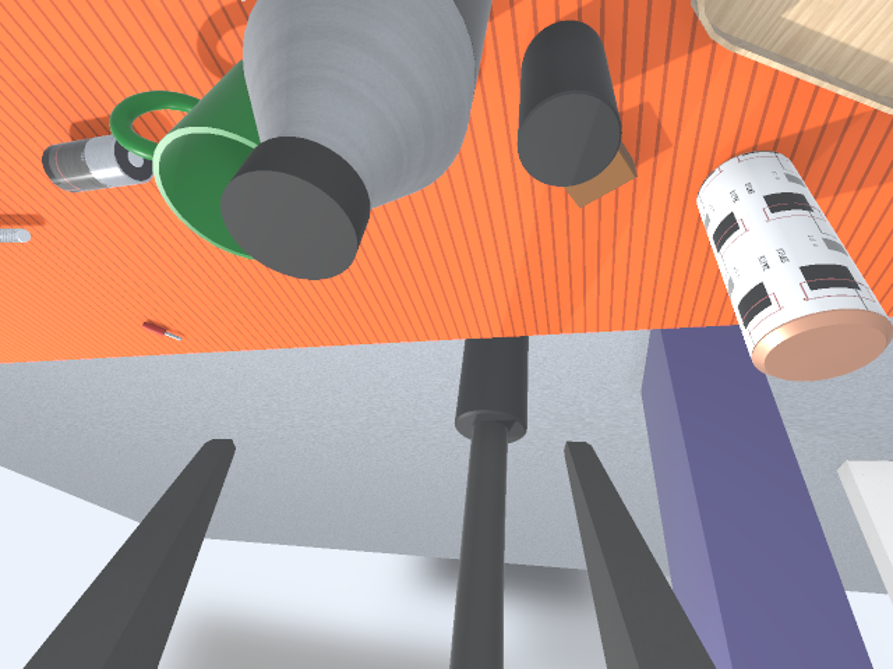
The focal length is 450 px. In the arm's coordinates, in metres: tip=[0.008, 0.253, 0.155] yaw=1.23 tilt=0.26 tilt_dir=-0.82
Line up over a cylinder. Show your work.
Cylinder: at (567, 106)
Spot straight below the gripper: (477, 59)
Offset right in the picture ≈ 0.043 m
Offset up in the picture ≈ 0.014 m (as if seen from straight overhead; perspective puts the point's pixel below the landing spot)
Picture right, in the arm's axes = (cos(yaw), sin(yaw)) = (cos(1.23), sin(1.23)) = (0.334, 0.942)
Picture up, in the arm's axes = (-sin(yaw), cos(yaw)) = (-0.942, 0.334)
Move = offset right * picture right + offset up * picture up = 0.043 * (0.334, 0.942) + 0.014 * (-0.942, 0.334) = (0.001, 0.045) m
Goal = tip + move = (0.008, 0.253) + (0.001, 0.045) = (0.009, 0.298) m
Distance to move = sqrt(0.001^2 + 0.045^2) = 0.045 m
Lined up already (within 0.02 m)? 0.045 >= 0.02, so no
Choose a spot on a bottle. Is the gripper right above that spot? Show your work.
Bottle: at (348, 120)
Spot straight below the gripper: (477, 59)
Offset right in the picture ≈ -0.019 m
Offset up in the picture ≈ 0.051 m (as if seen from straight overhead; perspective puts the point's pixel below the landing spot)
Picture right, in the arm's axes = (cos(yaw), sin(yaw)) = (cos(1.23), sin(1.23)) = (0.334, 0.942)
Picture up, in the arm's axes = (-sin(yaw), cos(yaw)) = (-0.942, 0.334)
Move = offset right * picture right + offset up * picture up = -0.019 * (0.334, 0.942) + 0.051 * (-0.942, 0.334) = (-0.054, -0.001) m
Goal = tip + move = (0.008, 0.253) + (-0.054, -0.001) = (-0.046, 0.252) m
Distance to move = sqrt((-0.054)^2 + (-0.001)^2) = 0.054 m
Lined up (within 0.02 m)? 0.054 >= 0.02, so no
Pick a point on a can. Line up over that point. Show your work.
Can: at (789, 272)
Spot straight below the gripper: (477, 59)
Offset right in the picture ≈ 0.158 m
Offset up in the picture ≈ -0.044 m
Picture right, in the arm's axes = (cos(yaw), sin(yaw)) = (cos(1.23), sin(1.23)) = (0.334, 0.942)
Picture up, in the arm's axes = (-sin(yaw), cos(yaw)) = (-0.942, 0.334)
Move = offset right * picture right + offset up * picture up = 0.158 * (0.334, 0.942) + (-0.044) * (-0.942, 0.334) = (0.094, 0.134) m
Goal = tip + move = (0.008, 0.253) + (0.094, 0.134) = (0.102, 0.387) m
Distance to move = sqrt(0.094^2 + 0.134^2) = 0.164 m
Lined up already (within 0.02 m)? 0.164 >= 0.02, so no
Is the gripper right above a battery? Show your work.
Battery: at (94, 165)
Spot straight below the gripper: (477, 59)
Offset right in the picture ≈ -0.250 m
Offset up in the picture ≈ -0.067 m
Picture right, in the arm's axes = (cos(yaw), sin(yaw)) = (cos(1.23), sin(1.23)) = (0.334, 0.942)
Picture up, in the arm's axes = (-sin(yaw), cos(yaw)) = (-0.942, 0.334)
Move = offset right * picture right + offset up * picture up = -0.250 * (0.334, 0.942) + (-0.067) * (-0.942, 0.334) = (-0.020, -0.258) m
Goal = tip + move = (0.008, 0.253) + (-0.020, -0.258) = (-0.012, -0.005) m
Distance to move = sqrt((-0.020)^2 + (-0.258)^2) = 0.259 m
Lined up (within 0.02 m)? 0.259 >= 0.02, so no
